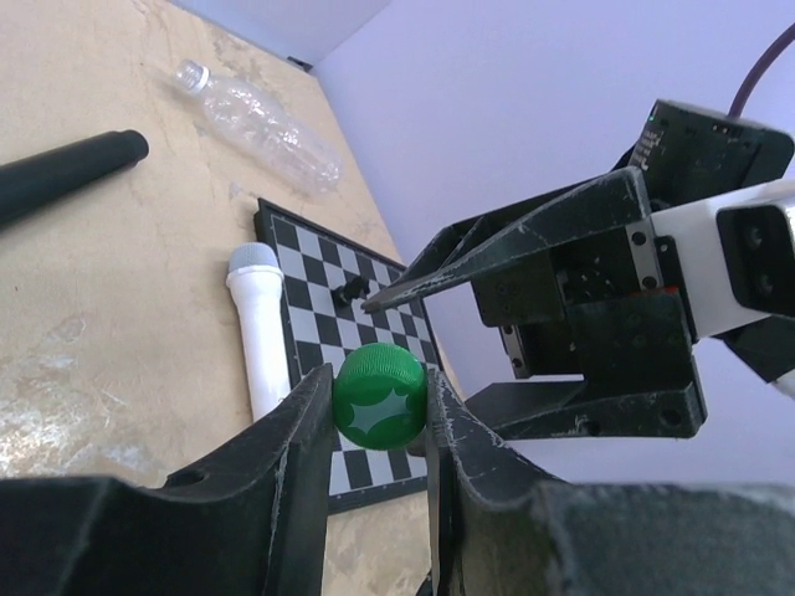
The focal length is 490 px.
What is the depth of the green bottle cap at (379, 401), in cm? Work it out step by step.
Physical size ≈ 3.0 cm
Edges: (379, 343), (379, 448)
Size in the image = 448 − 343 = 105 px
Distance = focal length × physical size ÷ size in the image = 490 × 3.0 ÷ 105 = 14.0 cm
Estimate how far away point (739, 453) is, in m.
0.638
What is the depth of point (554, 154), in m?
0.700
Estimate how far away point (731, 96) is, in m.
0.604
